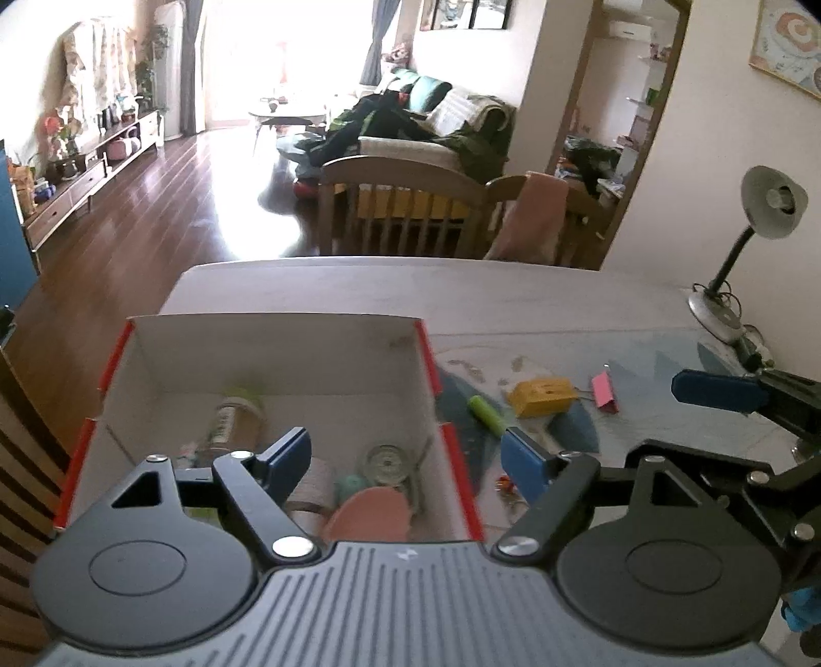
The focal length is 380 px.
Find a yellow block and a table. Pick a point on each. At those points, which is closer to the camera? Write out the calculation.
Yellow block: pixel (539, 396), depth ≈ 39.9 cm
Table: pixel (565, 298), depth ≈ 61.5 cm
Comparison: 39.9 < 61.5
Closer to the camera: yellow block
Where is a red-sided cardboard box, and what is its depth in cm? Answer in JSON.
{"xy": [376, 364], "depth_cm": 37.3}
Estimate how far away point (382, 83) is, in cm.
347.2
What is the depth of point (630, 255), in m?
1.20
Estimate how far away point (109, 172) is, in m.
2.15
